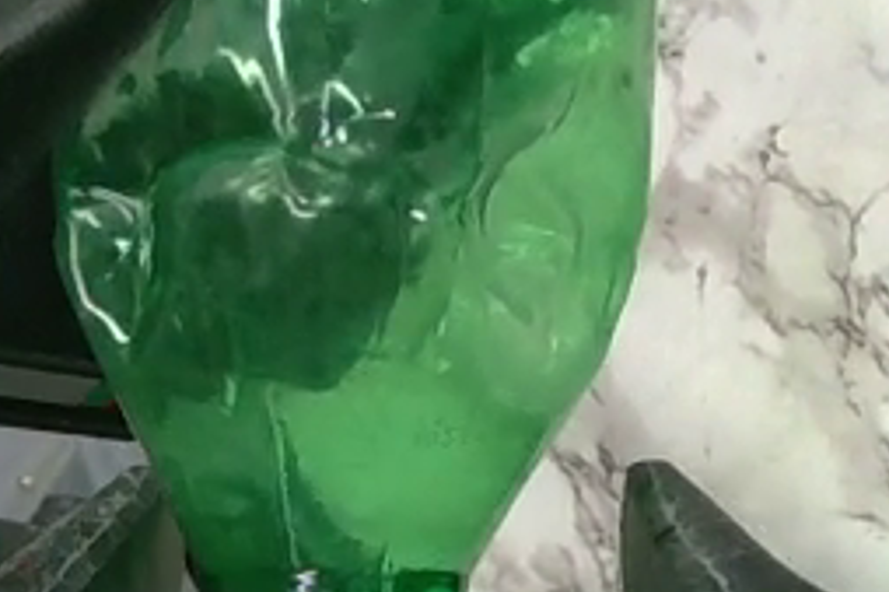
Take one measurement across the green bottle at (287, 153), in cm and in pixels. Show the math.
Real size ≈ 5.7 cm
Opposite edges: (68, 147), (645, 165)
Size in pixels = √((645 - 68)² + (165 - 147)²) = 577 px
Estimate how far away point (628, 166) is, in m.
0.132
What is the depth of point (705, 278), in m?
0.452
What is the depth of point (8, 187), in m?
0.143
